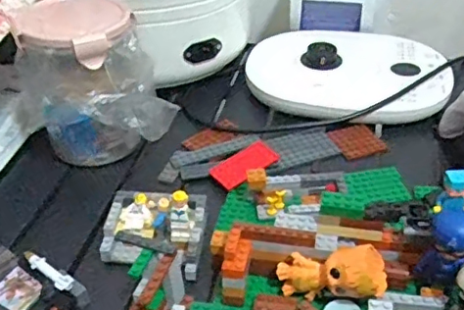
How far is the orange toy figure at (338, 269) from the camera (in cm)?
42.3
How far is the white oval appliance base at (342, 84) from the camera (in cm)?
68.8
